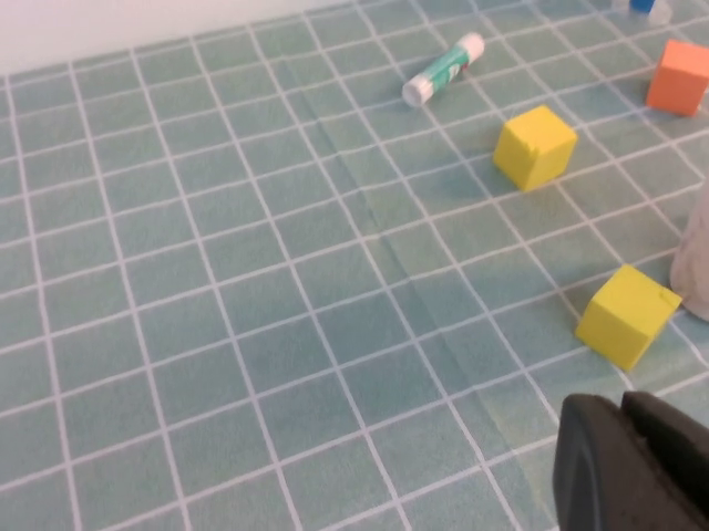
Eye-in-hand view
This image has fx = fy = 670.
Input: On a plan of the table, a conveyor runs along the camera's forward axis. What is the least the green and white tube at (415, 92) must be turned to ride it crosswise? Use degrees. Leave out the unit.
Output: 47
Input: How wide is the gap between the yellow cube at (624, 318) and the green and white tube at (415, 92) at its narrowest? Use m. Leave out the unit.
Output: 0.20
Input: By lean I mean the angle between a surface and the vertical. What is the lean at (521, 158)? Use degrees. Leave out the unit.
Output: 2
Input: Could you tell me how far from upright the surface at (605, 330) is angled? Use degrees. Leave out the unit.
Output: 0
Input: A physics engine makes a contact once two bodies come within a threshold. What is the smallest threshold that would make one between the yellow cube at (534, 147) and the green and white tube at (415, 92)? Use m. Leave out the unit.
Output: 0.07
